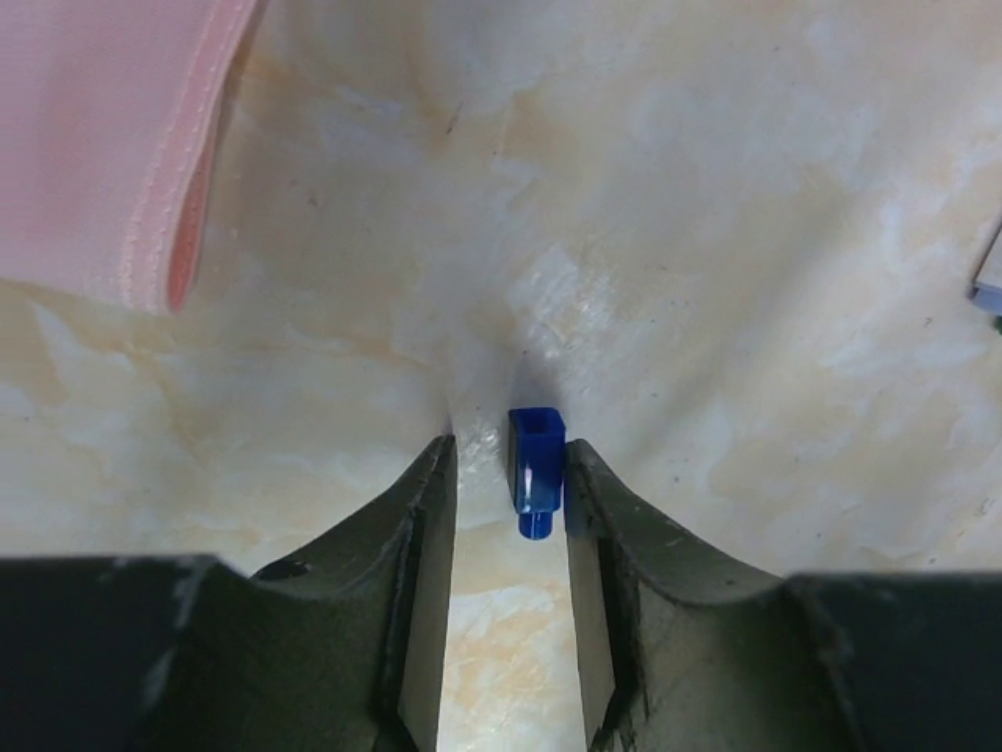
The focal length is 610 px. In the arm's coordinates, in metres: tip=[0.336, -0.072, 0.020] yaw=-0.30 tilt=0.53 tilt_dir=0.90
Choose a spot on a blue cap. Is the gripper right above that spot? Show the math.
Blue cap: pixel (537, 434)
Going straight down, the gripper lands at: (512, 455)
Offset right in the image ≈ 0.005 m
Offset up in the image ≈ 0.007 m
Image right, in the arm's axes = (cos(yaw), sin(yaw)) = (cos(-0.30), sin(-0.30)) = (0.955, -0.296)
Image up, in the arm's axes = (-sin(yaw), cos(yaw)) = (0.296, 0.955)
Move = offset right × image right + offset up × image up = 0.005 × (0.955, -0.296) + 0.007 × (0.296, 0.955) = (0.007, 0.005) m
Goal = tip + move = (0.336, -0.072) + (0.007, 0.005) = (0.343, -0.067) m
Length of the move = √(0.007² + 0.005²) = 0.009 m
Lined up (within 0.02 m)? 0.009 < 0.02, so yes
